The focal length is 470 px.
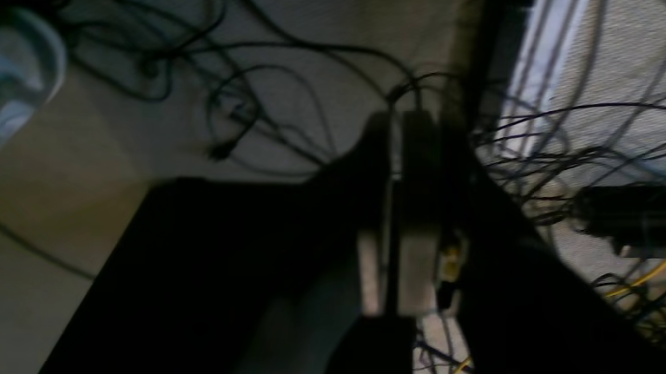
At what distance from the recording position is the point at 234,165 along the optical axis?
833 mm

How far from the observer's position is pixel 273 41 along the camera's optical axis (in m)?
0.67

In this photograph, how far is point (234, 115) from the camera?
0.77m

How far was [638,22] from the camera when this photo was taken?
0.58 meters

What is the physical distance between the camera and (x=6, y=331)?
4.355 ft

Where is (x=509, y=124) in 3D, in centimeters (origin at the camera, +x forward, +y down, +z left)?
(66.4, -9.2, -26.0)

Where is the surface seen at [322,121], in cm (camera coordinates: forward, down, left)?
(74.4, -10.2, 1.3)

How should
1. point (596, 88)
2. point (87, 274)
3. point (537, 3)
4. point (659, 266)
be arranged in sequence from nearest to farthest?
point (537, 3), point (596, 88), point (659, 266), point (87, 274)

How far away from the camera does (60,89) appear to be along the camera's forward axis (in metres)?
0.79

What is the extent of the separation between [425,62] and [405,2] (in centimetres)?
8.7

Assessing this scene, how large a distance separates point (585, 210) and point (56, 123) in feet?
2.93

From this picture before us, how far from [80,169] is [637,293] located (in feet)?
3.66

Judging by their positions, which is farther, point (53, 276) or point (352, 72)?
point (53, 276)

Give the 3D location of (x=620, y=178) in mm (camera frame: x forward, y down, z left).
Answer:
(744, -15, -492)

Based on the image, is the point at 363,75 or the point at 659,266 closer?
the point at 363,75

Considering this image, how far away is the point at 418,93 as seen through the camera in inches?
26.86

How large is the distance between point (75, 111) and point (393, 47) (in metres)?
0.52

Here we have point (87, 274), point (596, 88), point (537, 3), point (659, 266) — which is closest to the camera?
point (537, 3)

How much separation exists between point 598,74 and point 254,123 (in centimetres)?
52.5

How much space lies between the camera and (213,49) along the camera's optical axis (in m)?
0.70

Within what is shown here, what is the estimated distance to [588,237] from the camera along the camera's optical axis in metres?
0.83

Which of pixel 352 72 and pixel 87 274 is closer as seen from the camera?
pixel 352 72

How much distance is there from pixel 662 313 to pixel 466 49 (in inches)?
31.55
